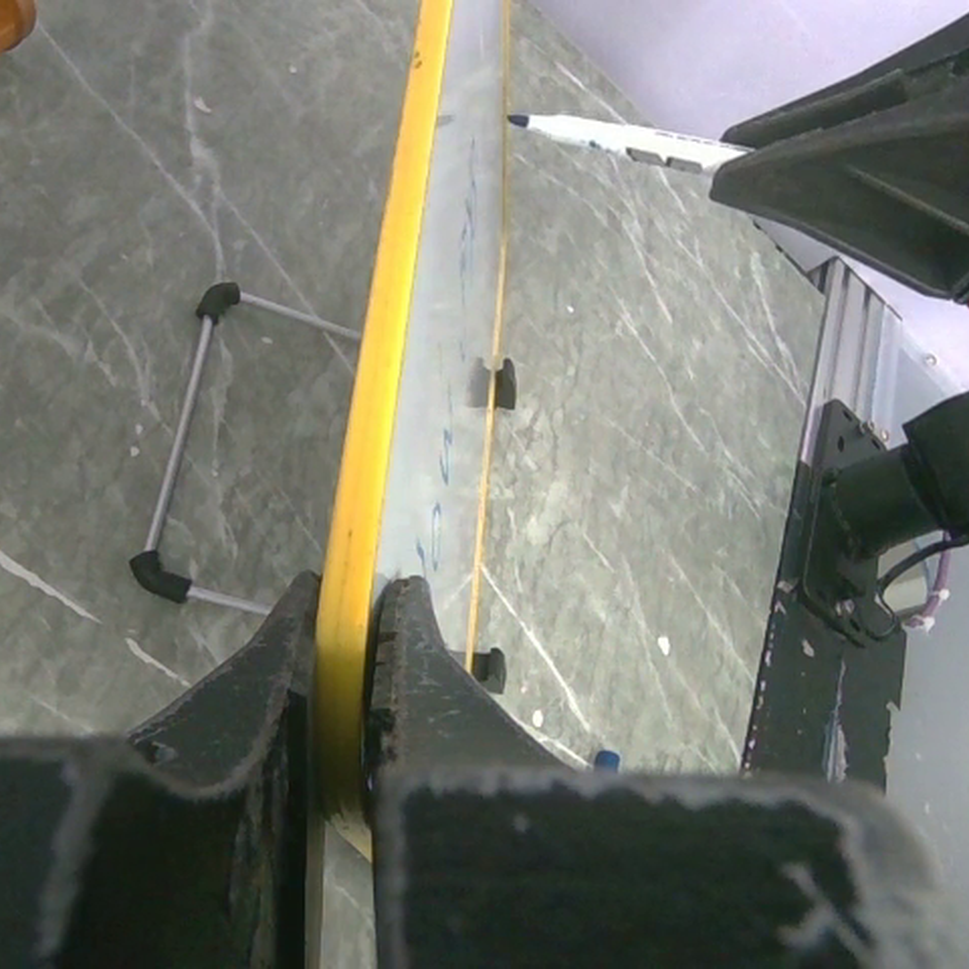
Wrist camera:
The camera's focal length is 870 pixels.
### How far am I from the marker, measured at the fingertips?
About 185 millimeters straight-line.

